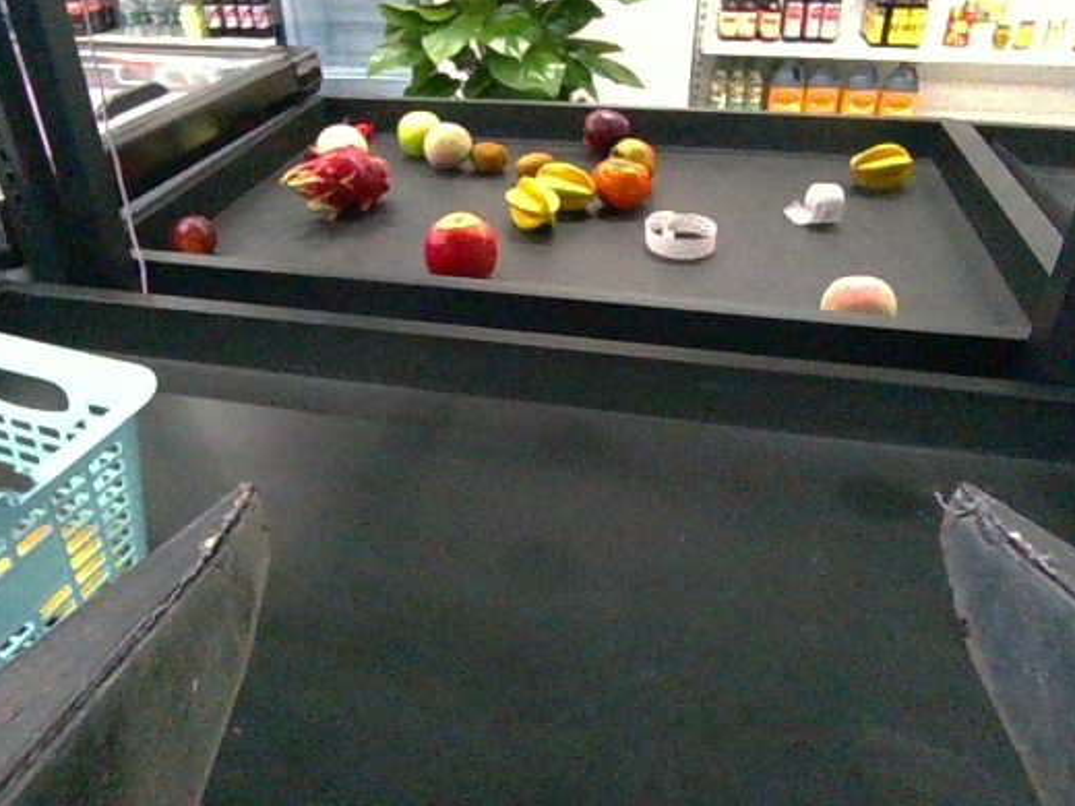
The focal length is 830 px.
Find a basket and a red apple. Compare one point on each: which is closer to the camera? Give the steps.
Basket: at (3, 577), depth ≈ 48.9 cm
Red apple: at (462, 246), depth ≈ 105.1 cm
Compare the depths: 48.9 < 105.1
Answer: basket
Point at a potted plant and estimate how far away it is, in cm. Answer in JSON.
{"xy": [507, 36], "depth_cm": 229.3}
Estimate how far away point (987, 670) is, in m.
0.09
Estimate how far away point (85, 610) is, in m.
0.08
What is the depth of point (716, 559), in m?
0.66
